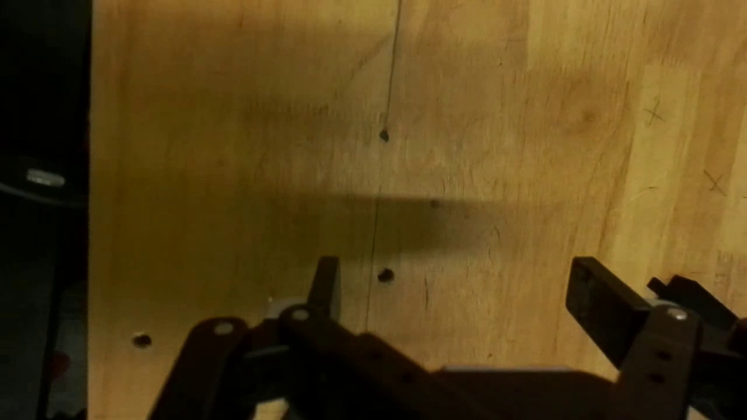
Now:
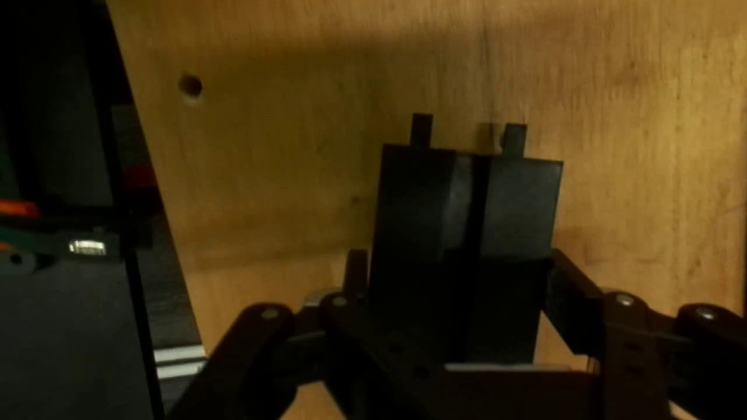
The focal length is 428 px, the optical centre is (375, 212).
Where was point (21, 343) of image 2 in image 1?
out of view
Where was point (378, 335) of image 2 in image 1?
on the gripper
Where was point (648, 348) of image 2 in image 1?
on the gripper
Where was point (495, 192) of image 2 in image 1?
out of view
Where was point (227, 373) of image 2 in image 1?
on the gripper
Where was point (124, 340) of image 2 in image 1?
out of view
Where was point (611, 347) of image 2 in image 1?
on the gripper
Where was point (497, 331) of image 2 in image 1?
out of view
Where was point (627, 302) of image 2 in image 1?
on the gripper
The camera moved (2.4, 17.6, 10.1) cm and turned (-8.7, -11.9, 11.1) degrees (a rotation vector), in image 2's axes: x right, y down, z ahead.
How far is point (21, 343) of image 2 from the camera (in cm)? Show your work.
In image 1: out of view, so can't triangulate
Estimated depth ≈ 29.4 cm
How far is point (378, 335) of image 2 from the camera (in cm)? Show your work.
In image 1: it moves with the camera, so can't triangulate
Estimated depth ≈ 9.7 cm
